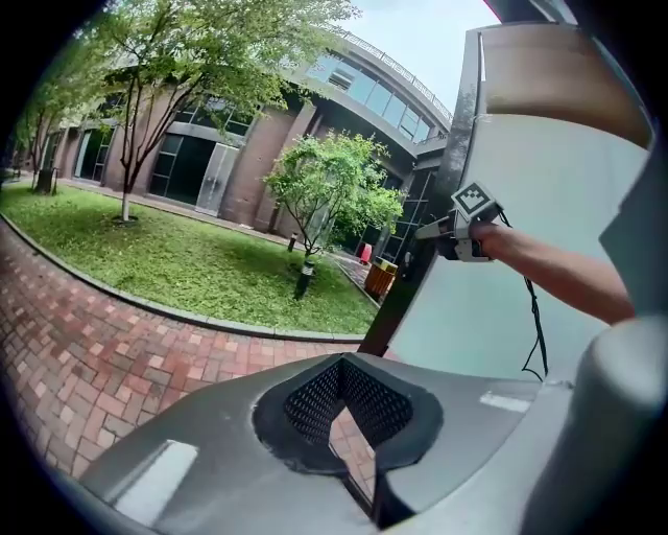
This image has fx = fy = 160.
How far does the camera sit from point (x=399, y=211)? (in m)
=> It's 2.50 m away.
How far does the camera sit from point (x=336, y=190)? (in m)
=> It's 2.21 m away.
How far does the camera sit from point (x=292, y=292)? (in m)
=> It's 2.15 m away.
How far does the camera sit from point (x=220, y=285)? (in m)
=> It's 1.59 m away.
